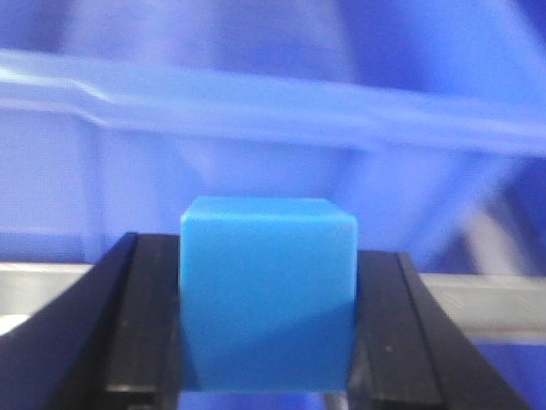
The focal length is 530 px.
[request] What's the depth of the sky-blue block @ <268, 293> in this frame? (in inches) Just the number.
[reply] 4.0
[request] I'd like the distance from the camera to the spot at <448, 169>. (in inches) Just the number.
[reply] 11.6
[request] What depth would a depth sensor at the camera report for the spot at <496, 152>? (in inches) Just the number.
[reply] 10.4
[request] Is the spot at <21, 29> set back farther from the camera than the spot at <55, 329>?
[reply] yes
